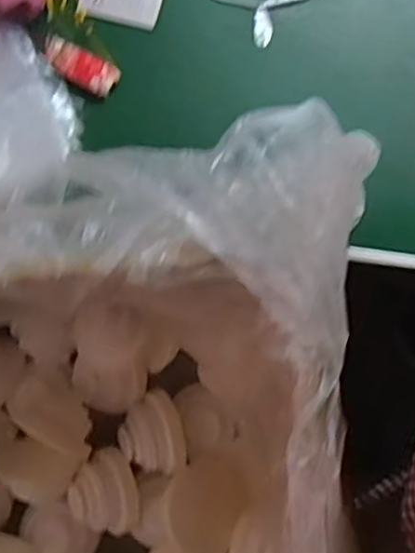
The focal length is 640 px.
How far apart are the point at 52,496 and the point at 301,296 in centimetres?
43.6

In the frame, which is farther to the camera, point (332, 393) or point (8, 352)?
point (8, 352)

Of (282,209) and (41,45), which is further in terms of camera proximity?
(41,45)

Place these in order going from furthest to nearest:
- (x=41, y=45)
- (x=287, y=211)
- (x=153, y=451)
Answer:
(x=153, y=451) > (x=41, y=45) > (x=287, y=211)

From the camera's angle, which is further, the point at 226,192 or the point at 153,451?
the point at 153,451

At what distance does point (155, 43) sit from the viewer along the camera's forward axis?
547 mm

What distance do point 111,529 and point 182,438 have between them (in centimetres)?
12.0

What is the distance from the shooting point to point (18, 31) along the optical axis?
1.739ft

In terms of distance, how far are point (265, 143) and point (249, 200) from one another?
0.05 metres

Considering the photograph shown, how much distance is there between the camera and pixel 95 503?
687 mm

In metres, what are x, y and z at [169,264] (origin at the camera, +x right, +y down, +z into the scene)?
(-0.025, -0.008, 0.434)

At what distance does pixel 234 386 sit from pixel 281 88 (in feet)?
0.95

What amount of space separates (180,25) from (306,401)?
1.108 ft

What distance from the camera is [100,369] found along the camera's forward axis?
69.0 centimetres

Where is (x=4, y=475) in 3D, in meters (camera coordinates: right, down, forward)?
(-0.214, 0.208, 0.697)

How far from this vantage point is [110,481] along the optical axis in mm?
696

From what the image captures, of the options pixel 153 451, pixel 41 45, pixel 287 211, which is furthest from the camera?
pixel 153 451

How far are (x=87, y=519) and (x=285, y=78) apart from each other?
0.48 m

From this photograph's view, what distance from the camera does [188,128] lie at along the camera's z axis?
53.6cm

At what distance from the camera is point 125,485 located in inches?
27.39

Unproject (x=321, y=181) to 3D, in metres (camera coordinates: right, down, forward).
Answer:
(0.075, -0.063, 0.416)

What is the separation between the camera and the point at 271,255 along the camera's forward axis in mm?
417

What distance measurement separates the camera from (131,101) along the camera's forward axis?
536 mm
